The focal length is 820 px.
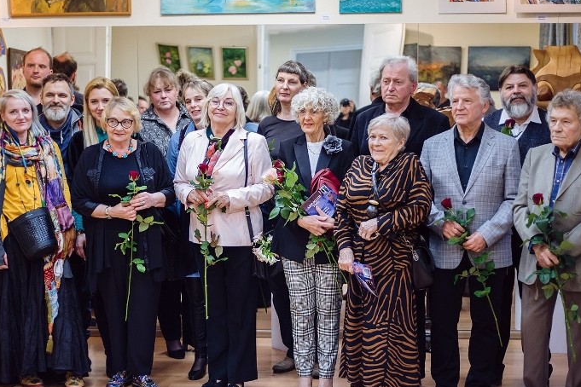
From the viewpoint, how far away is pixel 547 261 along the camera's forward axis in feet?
12.3

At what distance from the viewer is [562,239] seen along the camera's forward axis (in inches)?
148

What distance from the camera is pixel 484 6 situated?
17.2 feet

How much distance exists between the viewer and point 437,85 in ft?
17.5

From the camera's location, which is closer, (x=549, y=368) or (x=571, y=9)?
(x=549, y=368)

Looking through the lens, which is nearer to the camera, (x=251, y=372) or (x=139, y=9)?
(x=251, y=372)

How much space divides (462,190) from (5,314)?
2.46 metres

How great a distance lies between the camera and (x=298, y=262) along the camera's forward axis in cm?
404

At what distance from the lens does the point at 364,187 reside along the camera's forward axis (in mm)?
3856

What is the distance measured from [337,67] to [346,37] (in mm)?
201

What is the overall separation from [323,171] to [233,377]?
1175 mm

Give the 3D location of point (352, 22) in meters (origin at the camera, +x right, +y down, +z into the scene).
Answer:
(0.40, -1.09, 5.27)

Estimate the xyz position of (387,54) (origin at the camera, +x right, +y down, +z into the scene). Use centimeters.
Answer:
(62, -89, 530)

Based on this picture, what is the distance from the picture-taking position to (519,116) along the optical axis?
4441 millimetres

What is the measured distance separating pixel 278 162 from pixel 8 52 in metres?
2.31

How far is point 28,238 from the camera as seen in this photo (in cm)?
420

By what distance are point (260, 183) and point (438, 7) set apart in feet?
6.22

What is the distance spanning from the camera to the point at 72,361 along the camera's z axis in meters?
4.35

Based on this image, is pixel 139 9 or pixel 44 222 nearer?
pixel 44 222

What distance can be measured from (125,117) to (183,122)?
2.37ft

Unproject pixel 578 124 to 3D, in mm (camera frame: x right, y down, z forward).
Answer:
(1298, -314, 3757)
